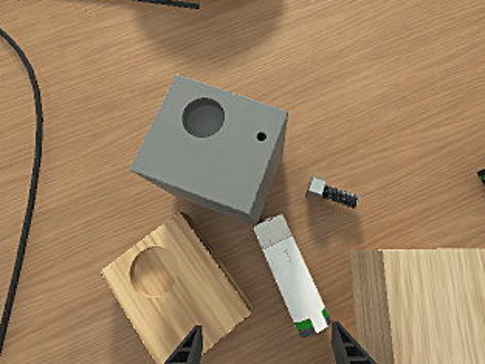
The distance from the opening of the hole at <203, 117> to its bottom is 9 millimeters.
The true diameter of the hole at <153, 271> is 29 millimeters.
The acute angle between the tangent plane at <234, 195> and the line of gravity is 90 deg.
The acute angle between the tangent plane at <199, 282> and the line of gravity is 90 deg.
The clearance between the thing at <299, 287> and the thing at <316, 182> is 19 millimeters.
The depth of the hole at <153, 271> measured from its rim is 6 millimeters.
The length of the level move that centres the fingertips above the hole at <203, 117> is 107 millimeters.
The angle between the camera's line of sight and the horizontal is 78 deg.
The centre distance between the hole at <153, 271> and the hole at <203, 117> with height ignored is 83 millimeters.
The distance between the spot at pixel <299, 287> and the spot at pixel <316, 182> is 66 millimeters.
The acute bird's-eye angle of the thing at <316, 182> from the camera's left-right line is 21 deg.
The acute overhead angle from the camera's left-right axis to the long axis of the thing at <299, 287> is 67 deg.
